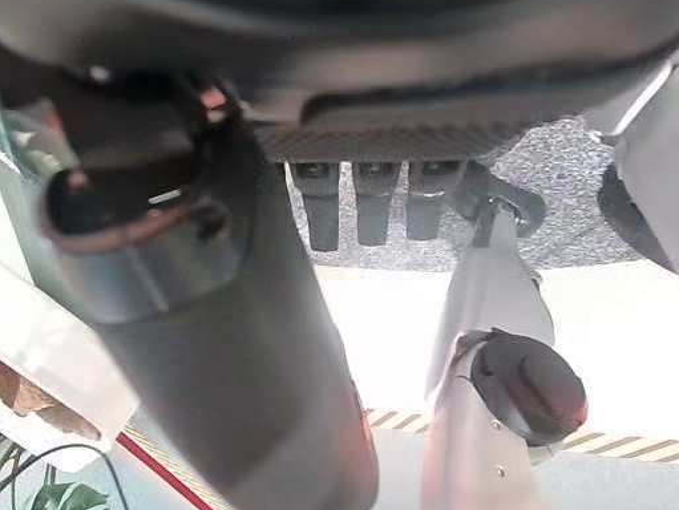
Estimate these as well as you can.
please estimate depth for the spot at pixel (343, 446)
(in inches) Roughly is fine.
3 in or so.

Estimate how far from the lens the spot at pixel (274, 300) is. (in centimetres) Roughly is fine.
It's 6 cm away.

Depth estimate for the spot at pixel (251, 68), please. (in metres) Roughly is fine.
I'd say 0.05 m.

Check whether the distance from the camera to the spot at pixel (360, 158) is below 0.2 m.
yes

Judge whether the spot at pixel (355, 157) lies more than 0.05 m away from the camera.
yes

